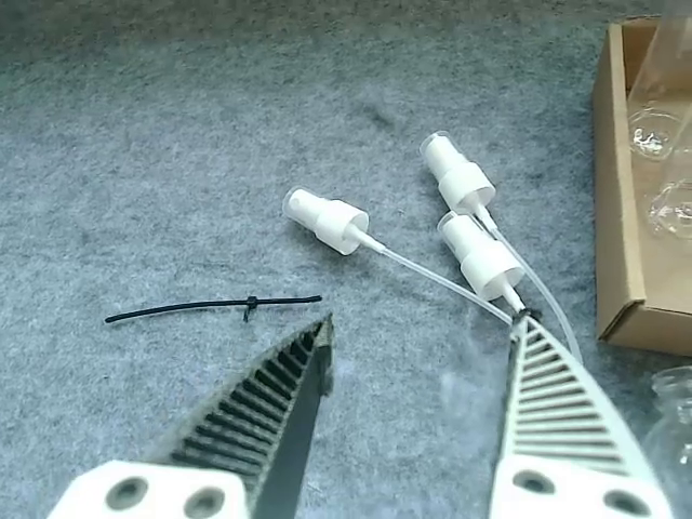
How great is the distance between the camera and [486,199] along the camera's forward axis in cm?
23.4

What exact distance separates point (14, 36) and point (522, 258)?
16.75 inches

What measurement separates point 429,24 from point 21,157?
10.98 inches

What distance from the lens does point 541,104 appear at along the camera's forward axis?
0.887ft

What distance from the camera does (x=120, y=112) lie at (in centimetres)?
32.3

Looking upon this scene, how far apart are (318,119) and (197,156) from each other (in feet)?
0.248

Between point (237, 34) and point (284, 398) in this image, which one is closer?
point (284, 398)

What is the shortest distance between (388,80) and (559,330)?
0.179 m

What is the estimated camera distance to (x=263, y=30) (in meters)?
0.344

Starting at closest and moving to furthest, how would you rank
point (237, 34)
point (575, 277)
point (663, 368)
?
point (663, 368)
point (575, 277)
point (237, 34)

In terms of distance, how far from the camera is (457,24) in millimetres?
315

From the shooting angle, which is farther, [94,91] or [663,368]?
[94,91]

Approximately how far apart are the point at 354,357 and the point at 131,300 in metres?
0.120

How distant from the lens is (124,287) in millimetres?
255

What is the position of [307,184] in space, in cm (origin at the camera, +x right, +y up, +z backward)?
(-2.1, 4.2, -26.9)

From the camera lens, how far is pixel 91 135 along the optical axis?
0.317m

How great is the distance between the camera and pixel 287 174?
0.275m

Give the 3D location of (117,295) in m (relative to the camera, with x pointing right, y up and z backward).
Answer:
(-0.117, -0.018, -0.253)

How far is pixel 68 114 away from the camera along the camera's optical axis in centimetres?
33.1

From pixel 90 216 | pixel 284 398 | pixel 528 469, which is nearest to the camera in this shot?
pixel 528 469

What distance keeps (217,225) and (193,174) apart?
0.043 m

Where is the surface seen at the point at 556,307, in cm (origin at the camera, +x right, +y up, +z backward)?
(9.0, -2.0, -20.9)

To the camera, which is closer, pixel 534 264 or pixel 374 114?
pixel 534 264
